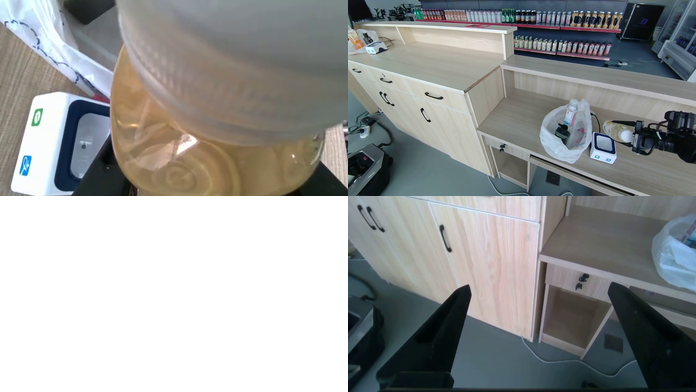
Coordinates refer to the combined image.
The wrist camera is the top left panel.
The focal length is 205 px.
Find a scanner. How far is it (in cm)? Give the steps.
Pixel: (72, 147)
Endpoints: (50, 195), (76, 96)
Apparent size = √((76 - 50)² + (195 - 96)²) = 102 px
Actual size ≈ 9.4 cm
Depth = focal length × actual size / apparent size = 205 × 9.4 / 102 = 18.9 cm
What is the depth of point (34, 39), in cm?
20.8
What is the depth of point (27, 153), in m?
0.20
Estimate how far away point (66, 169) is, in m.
0.19
